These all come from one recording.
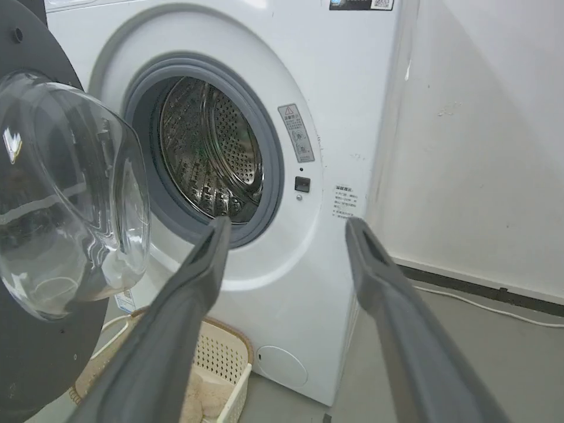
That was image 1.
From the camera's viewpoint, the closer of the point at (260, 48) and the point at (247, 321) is the point at (260, 48).
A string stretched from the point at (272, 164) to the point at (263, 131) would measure 5 centimetres.
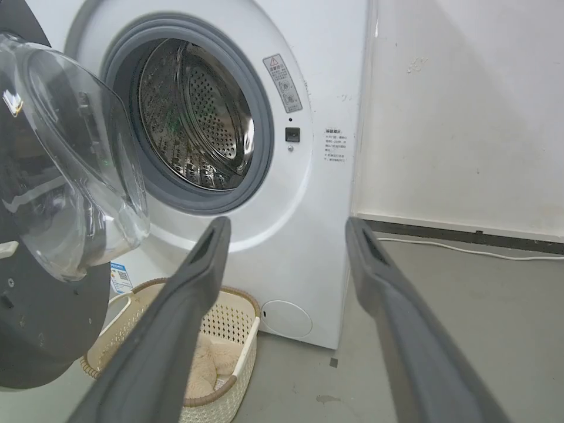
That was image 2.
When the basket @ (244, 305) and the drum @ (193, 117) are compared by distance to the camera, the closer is the basket.
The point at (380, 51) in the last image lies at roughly 80 centimetres from the camera.
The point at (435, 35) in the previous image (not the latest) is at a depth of 71 centimetres.
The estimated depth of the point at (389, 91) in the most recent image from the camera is 84 centimetres.
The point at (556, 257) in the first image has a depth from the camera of 75 centimetres.
